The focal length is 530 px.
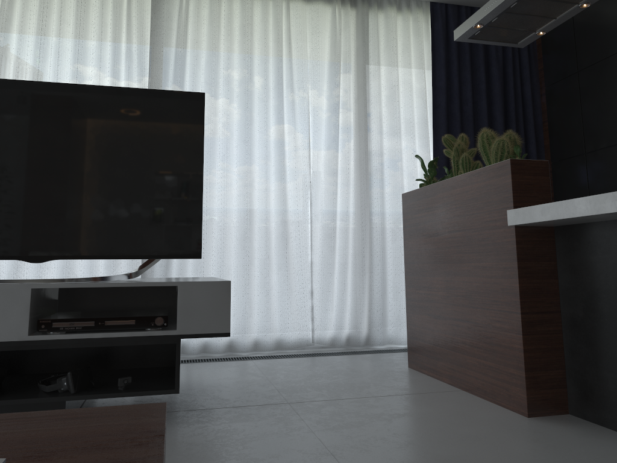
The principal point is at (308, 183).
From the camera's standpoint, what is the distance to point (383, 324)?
144 inches

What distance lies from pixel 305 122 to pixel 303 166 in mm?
311

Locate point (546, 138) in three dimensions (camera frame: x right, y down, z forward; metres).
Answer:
(1.86, -0.36, 4.16)

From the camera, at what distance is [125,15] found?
3.62 meters

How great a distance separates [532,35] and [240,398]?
2.41 metres

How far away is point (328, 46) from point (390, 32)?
0.49m

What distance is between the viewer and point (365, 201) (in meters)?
3.75

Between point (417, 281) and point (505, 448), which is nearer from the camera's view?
point (505, 448)

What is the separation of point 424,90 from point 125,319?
2862 mm

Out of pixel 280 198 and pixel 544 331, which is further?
pixel 280 198

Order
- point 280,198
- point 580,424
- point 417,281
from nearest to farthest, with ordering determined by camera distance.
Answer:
point 580,424
point 417,281
point 280,198

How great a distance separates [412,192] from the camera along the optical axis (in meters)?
2.94

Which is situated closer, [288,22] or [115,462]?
[115,462]

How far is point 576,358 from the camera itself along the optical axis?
6.42 feet

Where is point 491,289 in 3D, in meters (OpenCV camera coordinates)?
(0.75, 0.43, 2.18)

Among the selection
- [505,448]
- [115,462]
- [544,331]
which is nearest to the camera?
[115,462]

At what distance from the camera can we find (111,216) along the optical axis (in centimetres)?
210

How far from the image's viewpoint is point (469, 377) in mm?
2332

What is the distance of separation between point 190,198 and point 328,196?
166 centimetres

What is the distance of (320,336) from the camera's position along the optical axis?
3570 mm

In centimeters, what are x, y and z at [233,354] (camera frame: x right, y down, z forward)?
(-48, 110, 344)

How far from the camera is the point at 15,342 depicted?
1.78m

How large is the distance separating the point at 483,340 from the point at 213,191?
1.99 meters
